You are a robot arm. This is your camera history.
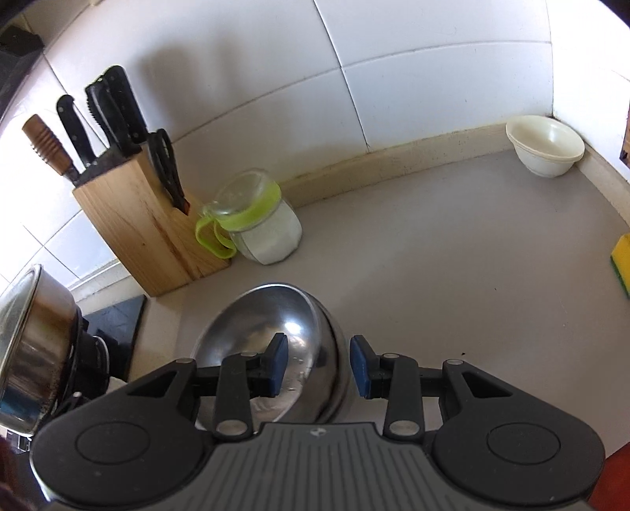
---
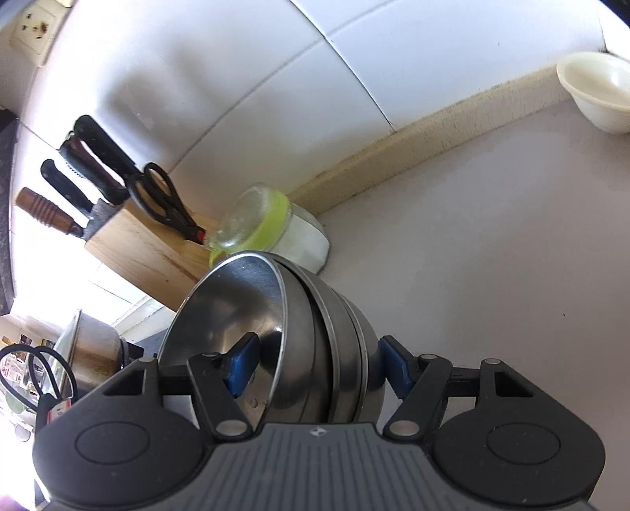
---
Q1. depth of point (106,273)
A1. ~496 mm

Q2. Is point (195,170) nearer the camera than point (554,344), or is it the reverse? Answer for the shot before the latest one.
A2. point (554,344)

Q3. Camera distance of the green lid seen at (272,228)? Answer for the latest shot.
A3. ~256 mm

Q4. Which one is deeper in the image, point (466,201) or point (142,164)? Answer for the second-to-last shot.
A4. point (466,201)

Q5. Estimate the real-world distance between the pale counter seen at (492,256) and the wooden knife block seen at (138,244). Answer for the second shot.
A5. ~344 mm

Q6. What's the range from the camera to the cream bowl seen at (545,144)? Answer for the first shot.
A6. ~289 mm

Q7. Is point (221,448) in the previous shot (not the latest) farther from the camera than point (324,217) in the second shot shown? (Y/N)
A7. N

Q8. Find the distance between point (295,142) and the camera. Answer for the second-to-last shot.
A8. ~349 mm

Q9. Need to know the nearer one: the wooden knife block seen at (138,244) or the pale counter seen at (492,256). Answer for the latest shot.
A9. the pale counter

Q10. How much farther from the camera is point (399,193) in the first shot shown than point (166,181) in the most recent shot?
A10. 65 mm

